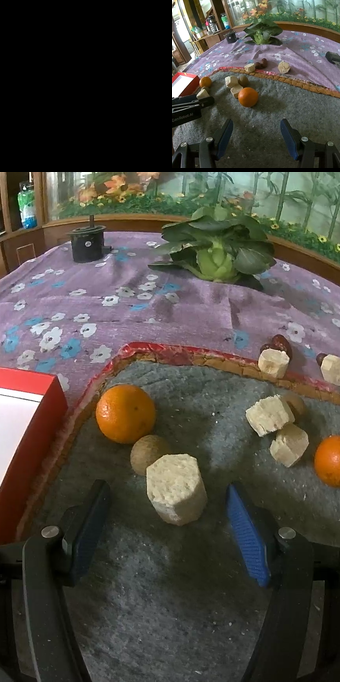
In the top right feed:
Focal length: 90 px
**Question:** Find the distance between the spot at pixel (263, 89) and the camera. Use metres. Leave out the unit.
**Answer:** 0.186

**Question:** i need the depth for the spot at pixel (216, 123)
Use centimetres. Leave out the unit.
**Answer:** 14.9

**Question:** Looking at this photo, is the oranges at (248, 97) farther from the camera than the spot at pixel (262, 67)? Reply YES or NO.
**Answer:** NO.

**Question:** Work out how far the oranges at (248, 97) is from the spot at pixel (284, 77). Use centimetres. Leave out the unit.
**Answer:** 9.4

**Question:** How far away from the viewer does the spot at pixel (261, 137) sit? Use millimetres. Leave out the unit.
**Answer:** 121

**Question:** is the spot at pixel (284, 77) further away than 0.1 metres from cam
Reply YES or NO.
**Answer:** YES.

